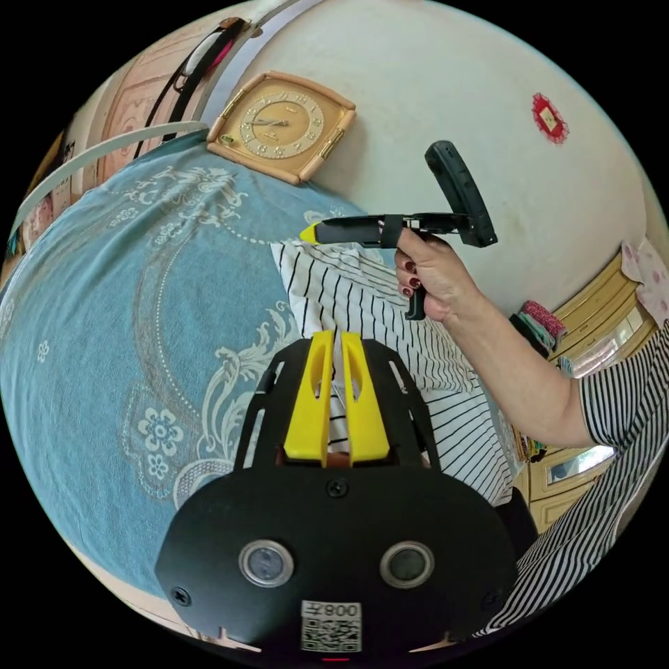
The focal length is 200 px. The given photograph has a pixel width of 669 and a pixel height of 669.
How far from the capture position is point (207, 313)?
0.273m

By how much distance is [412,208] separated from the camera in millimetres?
985

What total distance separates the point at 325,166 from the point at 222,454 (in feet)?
4.066

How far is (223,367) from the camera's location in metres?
0.251

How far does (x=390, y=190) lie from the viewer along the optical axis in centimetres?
91.0

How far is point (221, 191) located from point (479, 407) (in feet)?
3.841

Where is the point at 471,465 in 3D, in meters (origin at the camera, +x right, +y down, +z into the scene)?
(0.405, 0.379, 0.433)

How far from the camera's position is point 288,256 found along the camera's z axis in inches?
16.30

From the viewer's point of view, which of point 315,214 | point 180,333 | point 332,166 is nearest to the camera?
point 180,333

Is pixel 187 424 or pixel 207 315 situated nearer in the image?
pixel 187 424

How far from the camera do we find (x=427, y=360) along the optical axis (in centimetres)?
52.5

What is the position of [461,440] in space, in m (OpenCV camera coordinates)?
(0.369, 0.295, 0.466)

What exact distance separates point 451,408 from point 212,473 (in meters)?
0.595

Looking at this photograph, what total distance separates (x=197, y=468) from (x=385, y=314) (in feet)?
1.677

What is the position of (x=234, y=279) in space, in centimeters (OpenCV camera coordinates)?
(-19.6, -11.6, 33.4)

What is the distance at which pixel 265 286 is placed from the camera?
368 mm

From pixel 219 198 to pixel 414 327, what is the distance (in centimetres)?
70.7

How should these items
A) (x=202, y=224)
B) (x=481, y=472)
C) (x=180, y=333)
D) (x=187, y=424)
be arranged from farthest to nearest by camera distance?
(x=481, y=472) > (x=202, y=224) > (x=180, y=333) > (x=187, y=424)

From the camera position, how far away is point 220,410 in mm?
221

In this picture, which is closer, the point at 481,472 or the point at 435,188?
the point at 481,472

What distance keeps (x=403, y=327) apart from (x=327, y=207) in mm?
628

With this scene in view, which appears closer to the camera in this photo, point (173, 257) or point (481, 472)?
point (173, 257)

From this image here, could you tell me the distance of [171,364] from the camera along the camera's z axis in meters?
0.207
